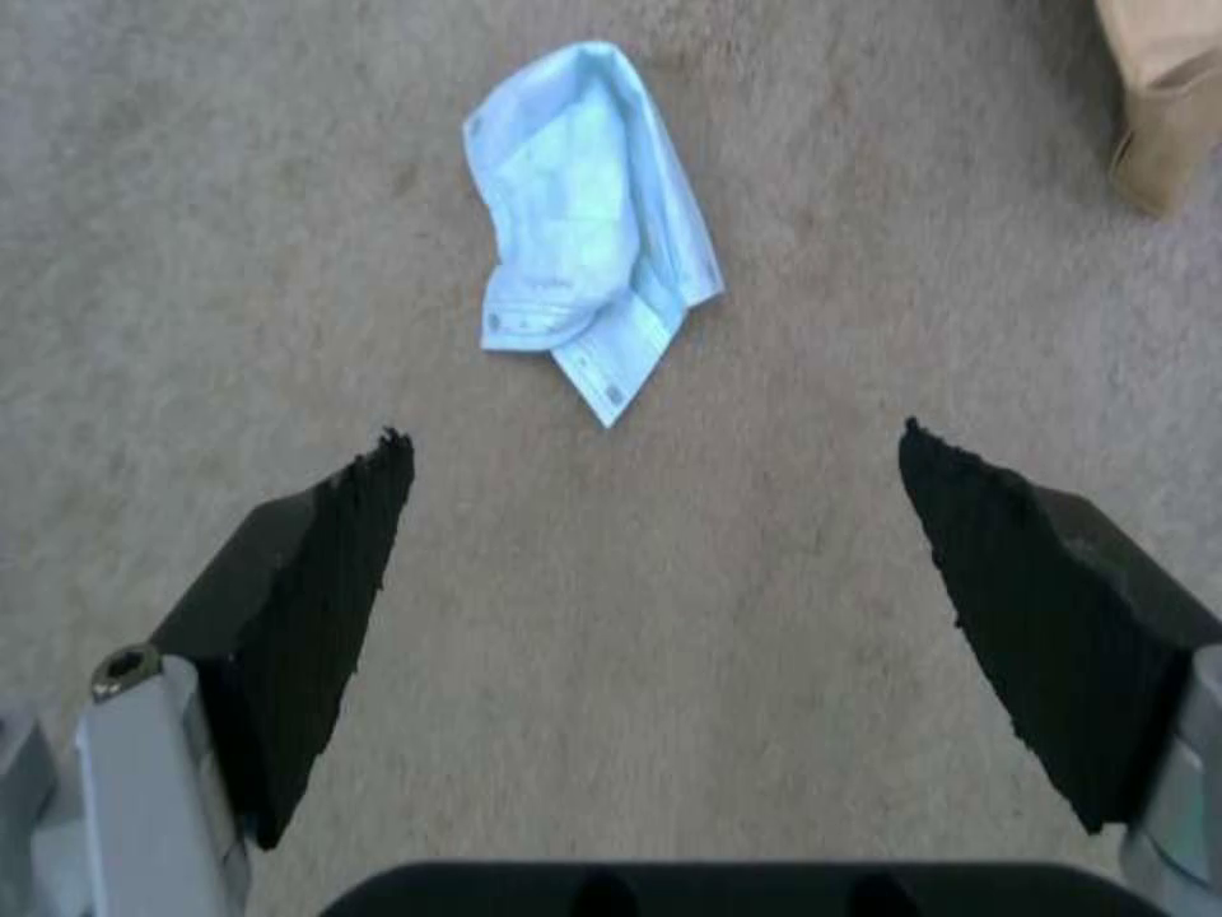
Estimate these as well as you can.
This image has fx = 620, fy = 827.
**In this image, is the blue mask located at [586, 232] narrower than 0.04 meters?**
no

